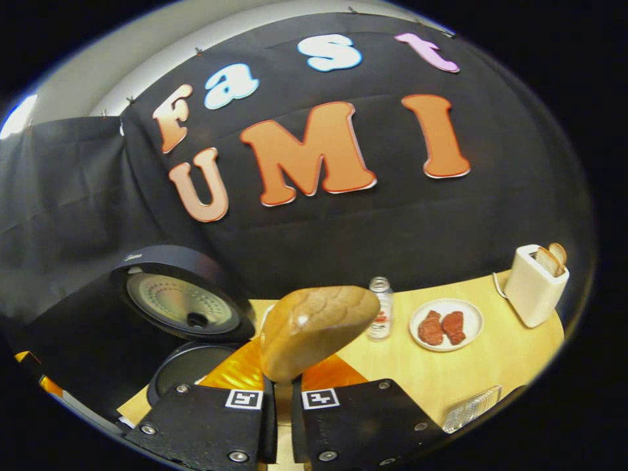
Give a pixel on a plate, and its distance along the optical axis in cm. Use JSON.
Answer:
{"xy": [446, 325], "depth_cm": 38.2}

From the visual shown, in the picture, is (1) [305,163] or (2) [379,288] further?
(1) [305,163]

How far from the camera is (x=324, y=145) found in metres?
0.540

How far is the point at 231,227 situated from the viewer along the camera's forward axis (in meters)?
0.725

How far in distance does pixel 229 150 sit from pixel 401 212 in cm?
58.2

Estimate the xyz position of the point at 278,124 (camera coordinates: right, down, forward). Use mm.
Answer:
(-91, -375, 539)

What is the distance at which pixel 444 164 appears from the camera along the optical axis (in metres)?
0.479

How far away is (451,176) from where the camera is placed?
19.09 inches

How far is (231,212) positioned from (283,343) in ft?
2.311

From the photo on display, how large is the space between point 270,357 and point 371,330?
432 millimetres

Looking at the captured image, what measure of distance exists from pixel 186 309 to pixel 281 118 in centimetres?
60.1

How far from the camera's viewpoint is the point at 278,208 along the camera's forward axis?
647 mm

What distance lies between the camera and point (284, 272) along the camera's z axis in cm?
73.0

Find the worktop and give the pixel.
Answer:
[448, 379]

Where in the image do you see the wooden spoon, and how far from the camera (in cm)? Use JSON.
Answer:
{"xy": [317, 330], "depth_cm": 7.0}

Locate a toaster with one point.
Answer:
(534, 284)

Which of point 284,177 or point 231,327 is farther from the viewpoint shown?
point 284,177

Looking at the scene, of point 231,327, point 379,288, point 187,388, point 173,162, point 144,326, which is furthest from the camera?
point 144,326

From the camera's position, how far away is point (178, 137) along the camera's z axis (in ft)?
1.948

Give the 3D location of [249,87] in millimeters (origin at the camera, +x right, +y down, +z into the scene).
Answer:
(-181, -556, 505)

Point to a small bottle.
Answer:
[381,317]

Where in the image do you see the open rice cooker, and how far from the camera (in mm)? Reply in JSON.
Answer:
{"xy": [183, 327], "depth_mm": 291}

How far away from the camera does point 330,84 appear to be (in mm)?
462
